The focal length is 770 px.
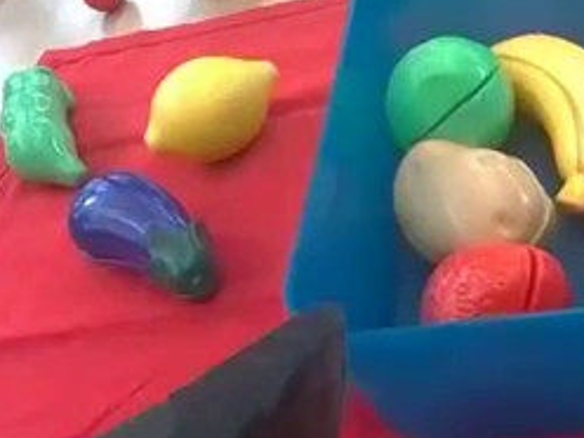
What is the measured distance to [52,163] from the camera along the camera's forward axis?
1.218 feet

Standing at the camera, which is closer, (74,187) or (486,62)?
(486,62)

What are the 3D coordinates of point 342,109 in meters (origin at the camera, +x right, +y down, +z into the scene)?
(0.017, -0.035, 0.246)

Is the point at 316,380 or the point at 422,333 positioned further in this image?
the point at 422,333

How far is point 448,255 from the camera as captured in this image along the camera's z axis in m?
0.242

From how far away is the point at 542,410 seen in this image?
191mm

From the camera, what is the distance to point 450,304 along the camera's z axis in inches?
8.16

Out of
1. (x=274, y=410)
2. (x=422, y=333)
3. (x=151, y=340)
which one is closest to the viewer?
(x=274, y=410)

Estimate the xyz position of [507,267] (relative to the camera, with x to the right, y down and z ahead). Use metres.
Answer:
(0.059, 0.013, 0.202)

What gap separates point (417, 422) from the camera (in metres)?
0.204

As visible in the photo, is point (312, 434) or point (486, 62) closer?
point (312, 434)

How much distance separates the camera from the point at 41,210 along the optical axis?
0.372 meters

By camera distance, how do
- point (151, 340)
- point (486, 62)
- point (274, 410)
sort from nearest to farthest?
point (274, 410)
point (486, 62)
point (151, 340)

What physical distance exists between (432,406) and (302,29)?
0.268 m

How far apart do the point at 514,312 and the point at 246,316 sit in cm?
11.3

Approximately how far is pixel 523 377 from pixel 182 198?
198 mm

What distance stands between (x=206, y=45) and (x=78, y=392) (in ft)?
0.710

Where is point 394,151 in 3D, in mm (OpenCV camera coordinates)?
(39, -25, 286)

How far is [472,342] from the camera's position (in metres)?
0.171

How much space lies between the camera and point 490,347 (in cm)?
17.1

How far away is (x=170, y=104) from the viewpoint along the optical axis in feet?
1.106

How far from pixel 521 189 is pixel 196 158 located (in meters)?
0.158
